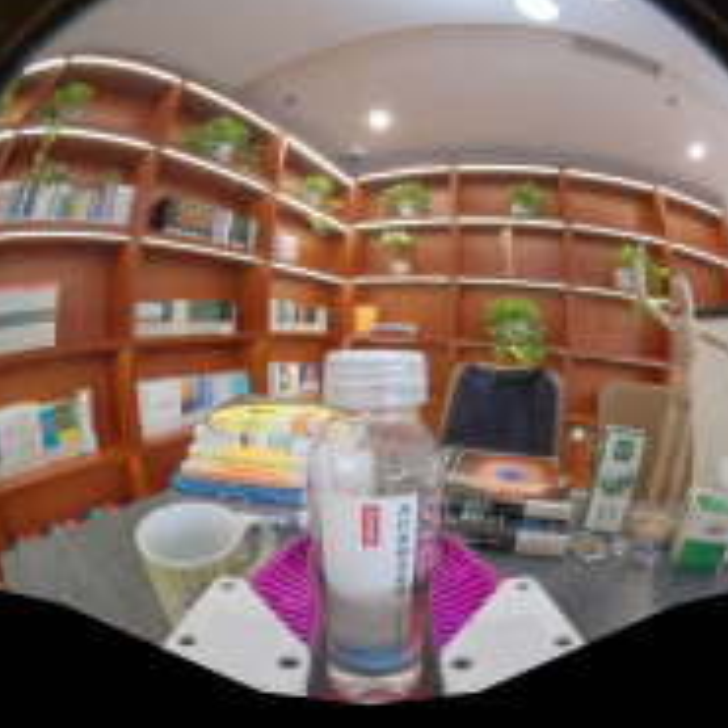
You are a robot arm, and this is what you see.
Is the surface at (336,100) set back farther from the camera than the surface at (478,273)? True or false? false
Is the surface at (100,245) set back farther from the camera than the surface at (316,320)? True or false? false
Is the surface at (222,147) set back farther from the camera than the surface at (285,269)? True or false? false
The surface at (301,383) is how far from the camera in m? 2.28 meters
Please determine how far apart the surface at (316,320) and the surface at (285,269) are. In m, please. 0.60 meters
dist the surface at (301,383) to the surface at (478,273) in m? 1.47 meters
So how far is the surface at (336,100) from the surface at (100,245) in m? 1.59 meters
